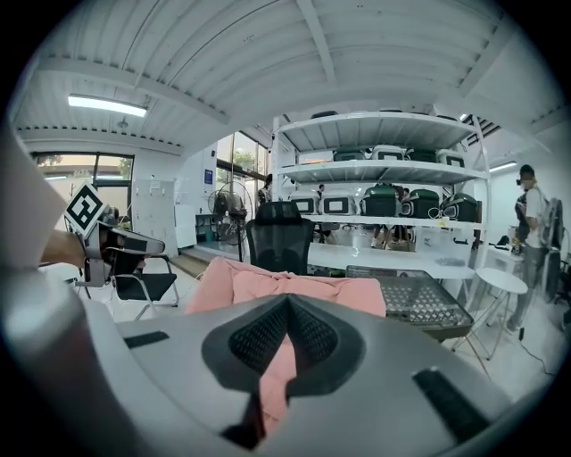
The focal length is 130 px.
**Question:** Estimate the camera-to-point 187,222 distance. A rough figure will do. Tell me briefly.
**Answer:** 3.0m, roughly.

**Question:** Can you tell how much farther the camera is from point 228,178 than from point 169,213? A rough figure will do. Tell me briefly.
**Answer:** My estimate is 2.3m.

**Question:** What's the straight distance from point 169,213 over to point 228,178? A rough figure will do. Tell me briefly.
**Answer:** The distance is about 2.8m.

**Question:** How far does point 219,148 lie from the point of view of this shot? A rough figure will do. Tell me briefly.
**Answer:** About 4.3m from the camera.

